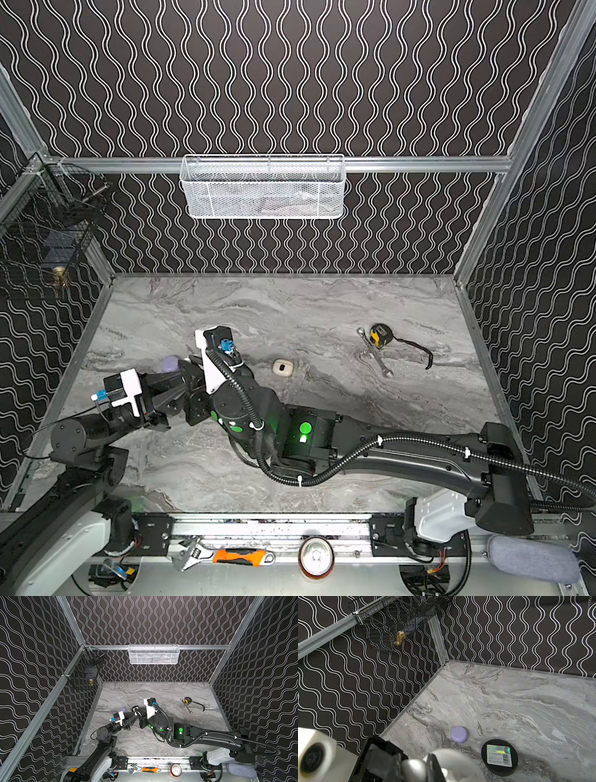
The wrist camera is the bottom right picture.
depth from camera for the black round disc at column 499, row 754 45.6 centimetres
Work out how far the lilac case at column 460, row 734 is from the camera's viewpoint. 52.5 centimetres
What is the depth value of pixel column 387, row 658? 61.3 centimetres
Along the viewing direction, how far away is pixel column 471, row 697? 65.0 centimetres
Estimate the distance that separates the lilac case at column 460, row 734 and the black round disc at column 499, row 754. 11.7 centimetres
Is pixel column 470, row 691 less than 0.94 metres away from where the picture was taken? yes
